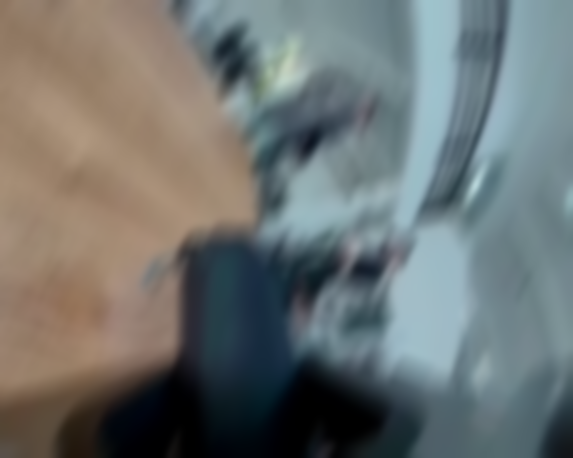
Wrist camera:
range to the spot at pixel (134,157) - 19.9 cm.
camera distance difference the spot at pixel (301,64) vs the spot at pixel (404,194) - 108.8 cm.
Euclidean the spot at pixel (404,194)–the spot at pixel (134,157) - 348.1 cm.
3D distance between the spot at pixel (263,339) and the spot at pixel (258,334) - 0.4 cm.
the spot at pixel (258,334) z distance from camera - 9.2 cm.
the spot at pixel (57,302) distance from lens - 8.1 cm.
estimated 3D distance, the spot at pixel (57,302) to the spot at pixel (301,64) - 551.4 cm.
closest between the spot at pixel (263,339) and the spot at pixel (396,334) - The spot at pixel (263,339).
